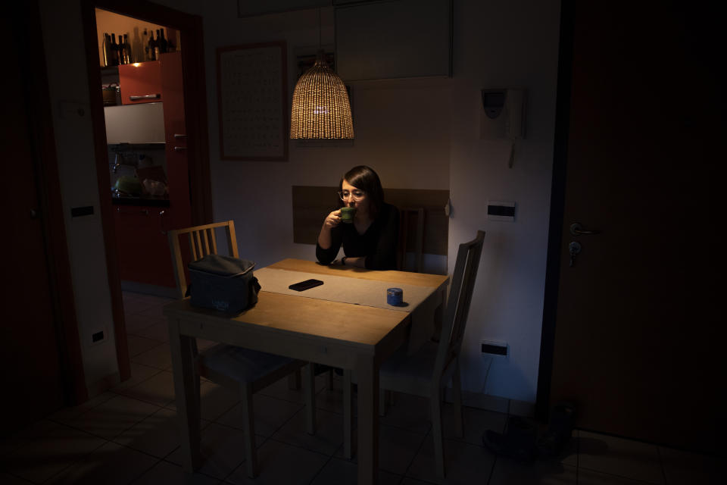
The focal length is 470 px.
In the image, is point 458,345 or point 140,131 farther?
point 140,131

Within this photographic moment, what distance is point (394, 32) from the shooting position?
229 centimetres

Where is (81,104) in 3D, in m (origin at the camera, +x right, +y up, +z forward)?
(-1.40, 0.68, 2.34)

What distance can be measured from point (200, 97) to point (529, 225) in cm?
223

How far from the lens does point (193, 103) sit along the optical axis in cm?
309

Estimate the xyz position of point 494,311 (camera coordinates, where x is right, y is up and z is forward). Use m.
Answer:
(0.65, -0.34, 2.35)

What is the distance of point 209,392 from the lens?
2.53m

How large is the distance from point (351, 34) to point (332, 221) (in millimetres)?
947

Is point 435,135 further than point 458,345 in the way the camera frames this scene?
Yes

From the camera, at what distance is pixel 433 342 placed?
209 centimetres

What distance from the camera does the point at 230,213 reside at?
3.23 metres

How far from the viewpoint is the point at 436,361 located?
179cm

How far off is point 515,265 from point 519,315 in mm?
249

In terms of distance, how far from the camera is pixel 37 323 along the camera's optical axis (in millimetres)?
2244

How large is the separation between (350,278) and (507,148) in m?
0.95

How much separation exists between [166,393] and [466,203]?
185cm

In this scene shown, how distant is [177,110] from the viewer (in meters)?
3.69

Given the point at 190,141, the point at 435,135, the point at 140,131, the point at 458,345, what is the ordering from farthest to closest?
1. the point at 140,131
2. the point at 190,141
3. the point at 435,135
4. the point at 458,345

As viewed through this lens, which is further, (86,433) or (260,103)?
(260,103)

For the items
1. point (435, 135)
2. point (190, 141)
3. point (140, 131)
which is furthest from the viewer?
point (140, 131)

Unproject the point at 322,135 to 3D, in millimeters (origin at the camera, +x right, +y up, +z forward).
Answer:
(-171, 453, 2000)

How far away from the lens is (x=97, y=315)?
2.49m

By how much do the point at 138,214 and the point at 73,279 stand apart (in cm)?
172
